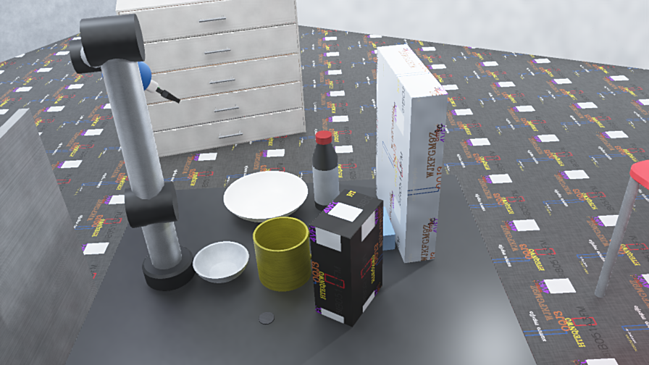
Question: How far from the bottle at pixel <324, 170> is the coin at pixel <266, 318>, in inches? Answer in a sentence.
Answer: The distance of the coin at pixel <266, 318> from the bottle at pixel <324, 170> is about 11.9 inches.

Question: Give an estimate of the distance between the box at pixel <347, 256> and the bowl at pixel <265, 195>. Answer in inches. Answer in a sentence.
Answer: The direct distance between the box at pixel <347, 256> and the bowl at pixel <265, 195> works out to 15.9 inches.

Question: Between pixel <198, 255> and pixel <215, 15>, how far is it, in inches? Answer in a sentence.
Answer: A straight line from pixel <215, 15> to pixel <198, 255> would be 62.5 inches long.

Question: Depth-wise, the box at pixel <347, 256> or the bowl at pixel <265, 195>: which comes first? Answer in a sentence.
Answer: The nearer to the camera, of the box at pixel <347, 256> and the bowl at pixel <265, 195>, is the box.

